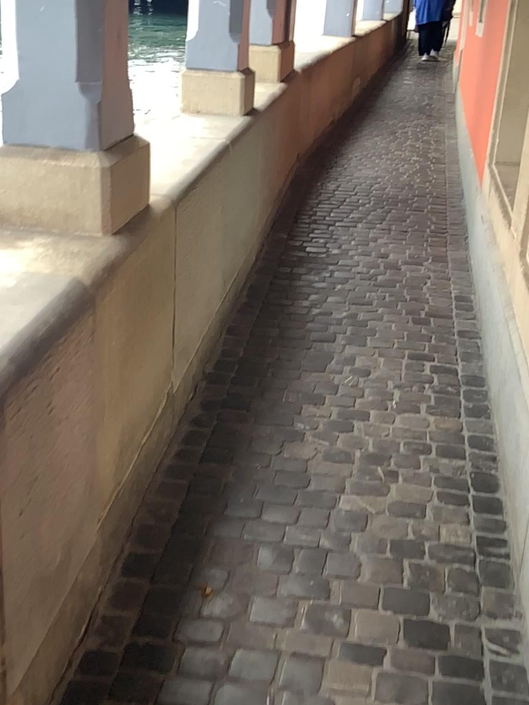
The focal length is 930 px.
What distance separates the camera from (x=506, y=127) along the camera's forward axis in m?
3.99

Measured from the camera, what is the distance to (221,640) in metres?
1.97

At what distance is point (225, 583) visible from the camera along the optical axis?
2.15 m

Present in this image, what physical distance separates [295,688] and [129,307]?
0.95 metres

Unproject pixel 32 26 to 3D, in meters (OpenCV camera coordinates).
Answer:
(-0.50, -0.70, 1.98)

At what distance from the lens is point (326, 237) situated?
15.5ft

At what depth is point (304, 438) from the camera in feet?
9.21

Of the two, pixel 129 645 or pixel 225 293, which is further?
pixel 225 293

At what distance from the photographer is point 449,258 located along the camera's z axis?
174 inches

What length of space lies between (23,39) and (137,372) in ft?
2.83

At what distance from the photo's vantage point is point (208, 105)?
12.4 feet

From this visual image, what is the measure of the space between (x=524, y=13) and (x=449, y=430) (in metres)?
2.04

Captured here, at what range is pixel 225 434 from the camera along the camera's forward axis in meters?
2.81

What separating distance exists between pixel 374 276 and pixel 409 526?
196 centimetres

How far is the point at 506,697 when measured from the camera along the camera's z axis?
1844mm

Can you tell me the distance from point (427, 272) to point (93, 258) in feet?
8.37

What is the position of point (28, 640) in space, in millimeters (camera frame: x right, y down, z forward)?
(-407, 496, 1645)

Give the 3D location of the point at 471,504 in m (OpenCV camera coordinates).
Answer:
(0.55, 0.40, 2.49)

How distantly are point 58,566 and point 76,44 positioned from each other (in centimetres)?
108
